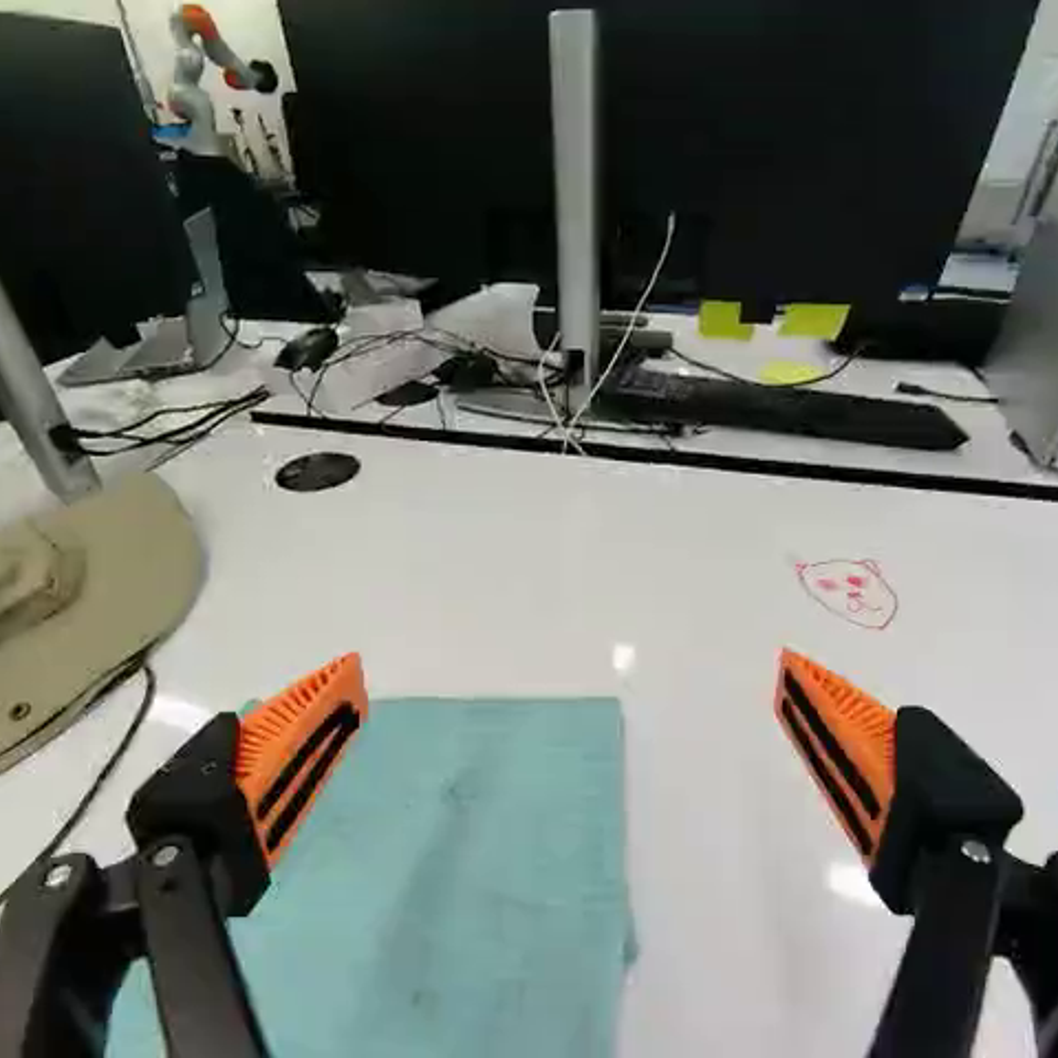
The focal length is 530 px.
Would a 3.1 centimetres slot accommodate the small red drawing at (849, 589) widthwise? Answer yes or no. Answer: No.
